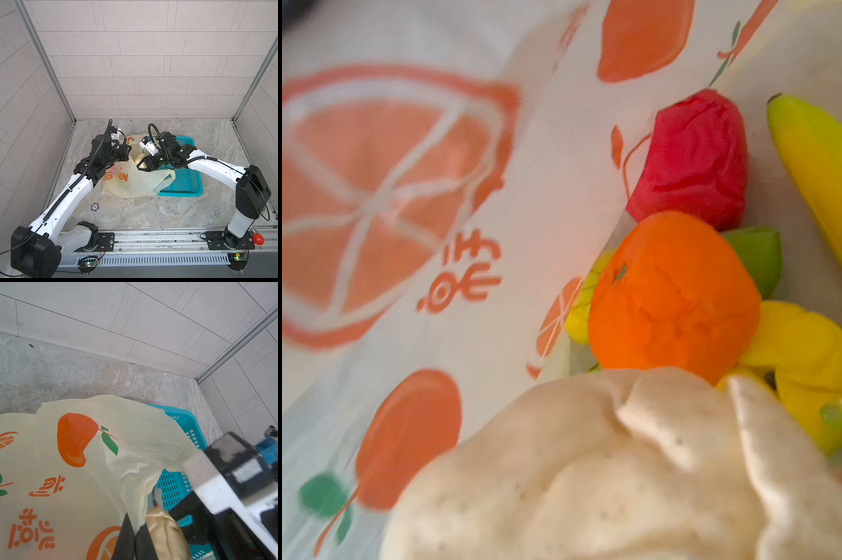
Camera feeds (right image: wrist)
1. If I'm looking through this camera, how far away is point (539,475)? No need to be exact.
8 centimeters
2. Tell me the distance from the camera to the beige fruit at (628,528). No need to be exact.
7 centimeters
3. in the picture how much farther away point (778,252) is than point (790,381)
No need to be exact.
4 centimeters
